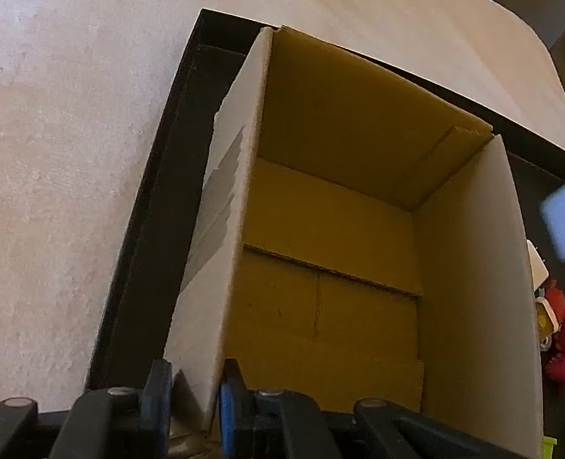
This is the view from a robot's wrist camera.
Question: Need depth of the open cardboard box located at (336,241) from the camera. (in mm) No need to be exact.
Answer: 274 millimetres

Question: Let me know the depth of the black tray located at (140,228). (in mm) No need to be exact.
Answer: 251 millimetres

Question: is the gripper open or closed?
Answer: It's hard to tell, since only dark parts of the gripper show along the bottom edge.

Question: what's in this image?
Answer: An empty, open cardboard box sits in a dark tray or bin, with a few small colorful items at the right edge and dark gripper parts along the bottom.

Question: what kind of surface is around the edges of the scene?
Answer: A plain, light beige surface.

